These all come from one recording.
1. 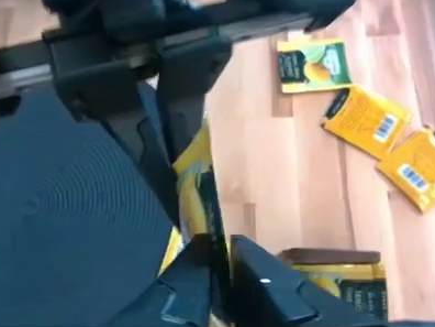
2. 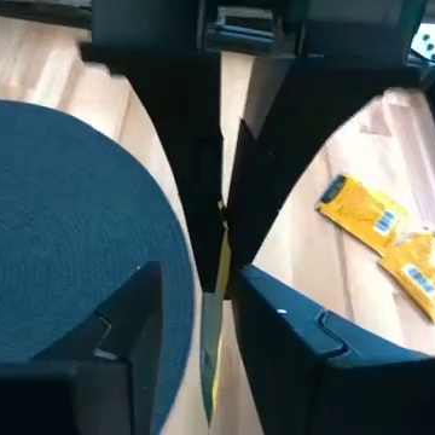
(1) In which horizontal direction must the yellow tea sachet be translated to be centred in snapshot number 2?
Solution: left
